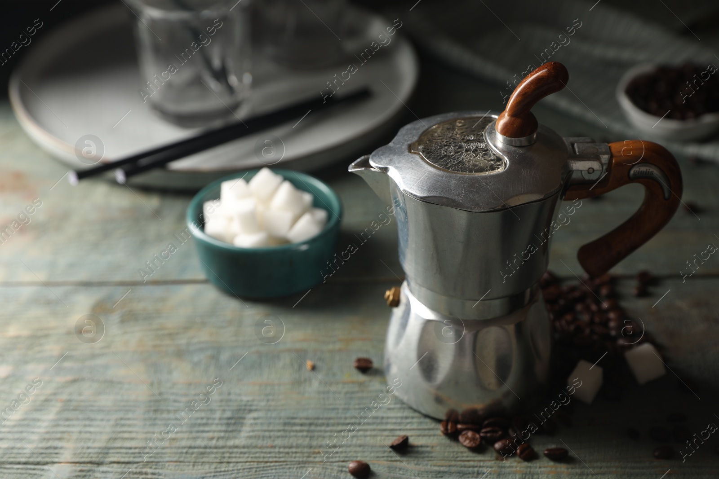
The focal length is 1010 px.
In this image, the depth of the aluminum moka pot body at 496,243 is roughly 42.7 centimetres.
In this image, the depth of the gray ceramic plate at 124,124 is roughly 66.1 centimetres.
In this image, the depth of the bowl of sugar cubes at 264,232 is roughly 53.4 centimetres.
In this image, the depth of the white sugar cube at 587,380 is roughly 48.1 centimetres.
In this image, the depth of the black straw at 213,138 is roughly 61.6 centimetres.
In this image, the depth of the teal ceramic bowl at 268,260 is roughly 52.3 centimetres.
